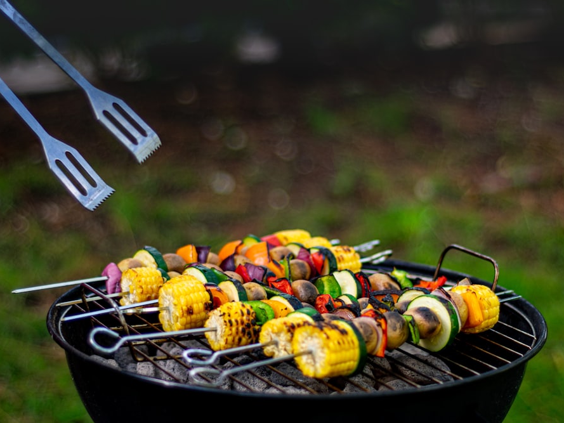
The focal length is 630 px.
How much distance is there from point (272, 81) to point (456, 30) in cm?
259

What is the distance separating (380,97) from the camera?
7617 millimetres

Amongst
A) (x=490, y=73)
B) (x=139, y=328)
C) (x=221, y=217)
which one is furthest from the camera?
(x=490, y=73)

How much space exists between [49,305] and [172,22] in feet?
11.8

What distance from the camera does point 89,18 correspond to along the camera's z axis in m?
6.51

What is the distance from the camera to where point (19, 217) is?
5.55 metres

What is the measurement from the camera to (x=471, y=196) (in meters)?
6.08

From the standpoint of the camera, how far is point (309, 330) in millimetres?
1738

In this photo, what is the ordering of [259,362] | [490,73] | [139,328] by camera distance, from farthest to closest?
1. [490,73]
2. [139,328]
3. [259,362]

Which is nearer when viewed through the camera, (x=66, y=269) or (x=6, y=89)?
(x=6, y=89)

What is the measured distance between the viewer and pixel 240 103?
7289mm

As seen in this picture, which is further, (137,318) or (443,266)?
(443,266)

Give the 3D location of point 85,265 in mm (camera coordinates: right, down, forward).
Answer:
(-1551, 426, 5031)

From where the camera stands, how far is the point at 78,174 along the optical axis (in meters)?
1.94

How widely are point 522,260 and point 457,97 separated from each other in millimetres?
3101

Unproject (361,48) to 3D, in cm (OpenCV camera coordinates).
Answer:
(100, -205, 793)

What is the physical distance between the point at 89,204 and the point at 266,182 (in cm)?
447

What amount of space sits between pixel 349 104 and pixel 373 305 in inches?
219

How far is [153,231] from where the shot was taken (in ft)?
17.9

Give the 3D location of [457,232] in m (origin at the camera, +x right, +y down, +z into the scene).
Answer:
(1.55, 0.18, 5.56)

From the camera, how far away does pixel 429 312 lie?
6.70 ft

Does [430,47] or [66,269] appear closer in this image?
[66,269]

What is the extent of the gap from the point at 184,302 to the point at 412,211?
3.96 meters
